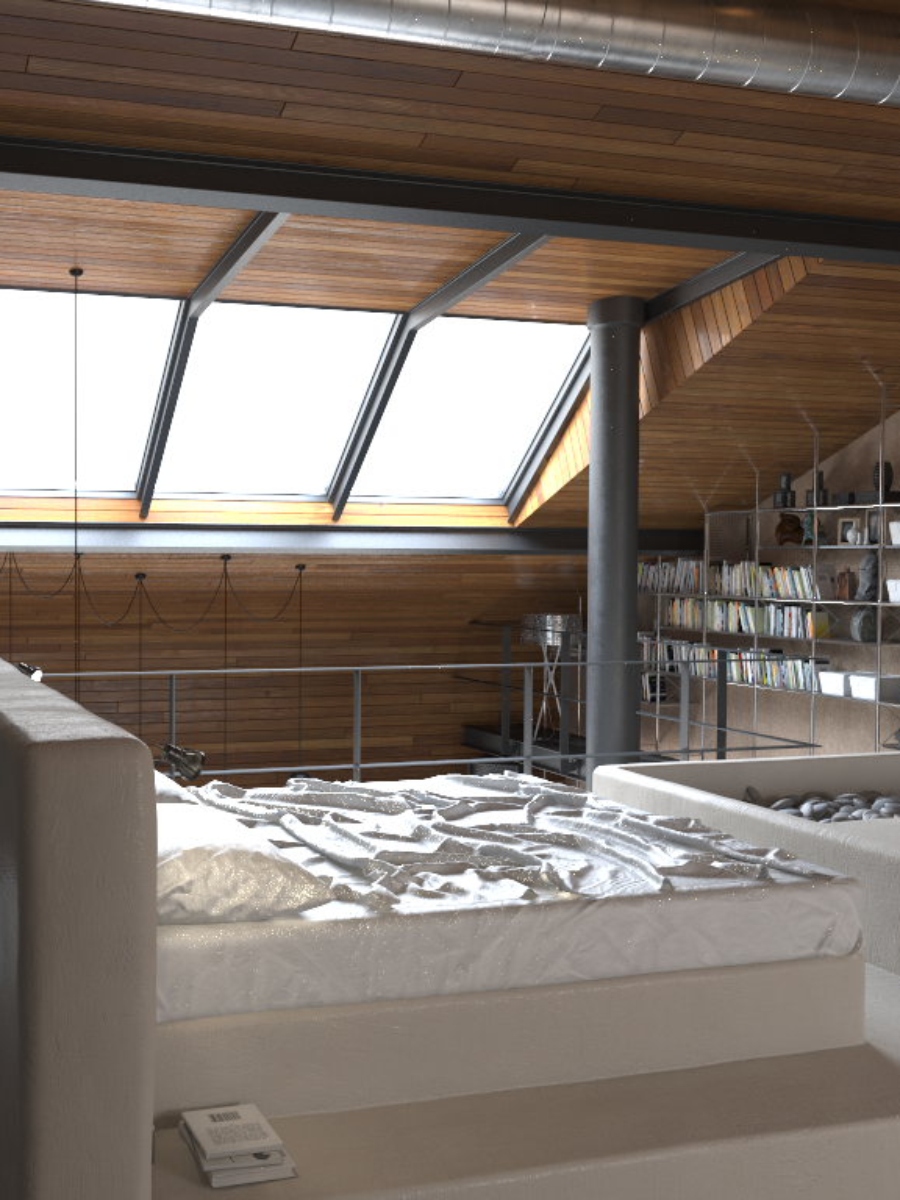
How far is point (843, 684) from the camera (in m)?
8.472
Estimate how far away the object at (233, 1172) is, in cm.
285.4
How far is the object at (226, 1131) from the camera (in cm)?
286.2
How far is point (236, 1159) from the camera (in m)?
2.840
